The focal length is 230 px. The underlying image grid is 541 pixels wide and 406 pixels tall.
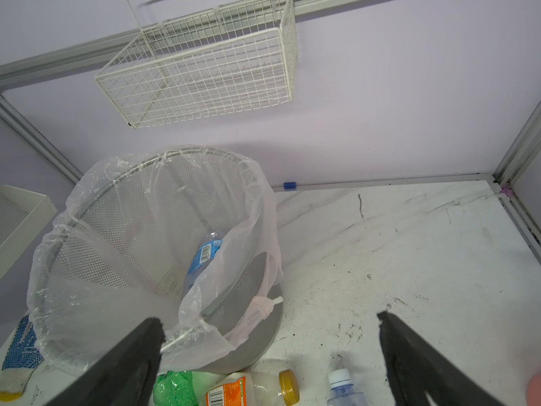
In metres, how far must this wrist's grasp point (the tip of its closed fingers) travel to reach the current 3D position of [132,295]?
0.260

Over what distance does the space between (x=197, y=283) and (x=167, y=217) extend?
25.2 cm

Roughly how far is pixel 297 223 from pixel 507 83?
0.462 metres

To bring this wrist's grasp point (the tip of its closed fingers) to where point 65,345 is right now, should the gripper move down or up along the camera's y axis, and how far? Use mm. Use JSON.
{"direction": "down", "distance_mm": 69}

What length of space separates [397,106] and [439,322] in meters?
0.377

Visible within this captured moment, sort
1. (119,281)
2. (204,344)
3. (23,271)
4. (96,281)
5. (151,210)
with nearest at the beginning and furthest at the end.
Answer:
(204,344), (96,281), (119,281), (151,210), (23,271)

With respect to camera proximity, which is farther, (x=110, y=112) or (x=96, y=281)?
(x=110, y=112)

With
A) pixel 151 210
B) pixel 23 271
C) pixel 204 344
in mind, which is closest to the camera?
pixel 204 344

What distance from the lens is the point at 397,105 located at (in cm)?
45.9

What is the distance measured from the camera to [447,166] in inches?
21.79

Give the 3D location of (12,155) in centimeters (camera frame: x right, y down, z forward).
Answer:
(-68.5, -11.8, 59.1)

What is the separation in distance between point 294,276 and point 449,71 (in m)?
0.458

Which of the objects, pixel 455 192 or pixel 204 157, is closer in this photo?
pixel 204 157

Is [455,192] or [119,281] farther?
[455,192]

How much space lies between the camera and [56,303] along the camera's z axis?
0.749 ft

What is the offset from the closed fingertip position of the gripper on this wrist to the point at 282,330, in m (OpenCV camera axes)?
(0.024, 0.172, 0.333)

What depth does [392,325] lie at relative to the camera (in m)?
0.085

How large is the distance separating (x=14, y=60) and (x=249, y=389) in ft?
2.538

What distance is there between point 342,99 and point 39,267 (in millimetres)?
526

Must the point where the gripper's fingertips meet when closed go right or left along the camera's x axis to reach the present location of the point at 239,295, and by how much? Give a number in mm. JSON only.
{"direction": "left", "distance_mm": 27}

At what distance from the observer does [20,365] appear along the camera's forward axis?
0.486 metres

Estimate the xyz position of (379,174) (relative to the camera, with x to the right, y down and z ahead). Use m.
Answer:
(0.283, -0.071, 0.596)

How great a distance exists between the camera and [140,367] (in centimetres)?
8.2

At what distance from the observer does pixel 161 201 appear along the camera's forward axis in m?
0.381

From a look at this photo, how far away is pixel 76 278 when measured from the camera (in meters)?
0.280

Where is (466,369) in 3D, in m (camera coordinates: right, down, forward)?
(0.288, 0.229, 0.346)

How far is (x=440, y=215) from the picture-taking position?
49.8 cm
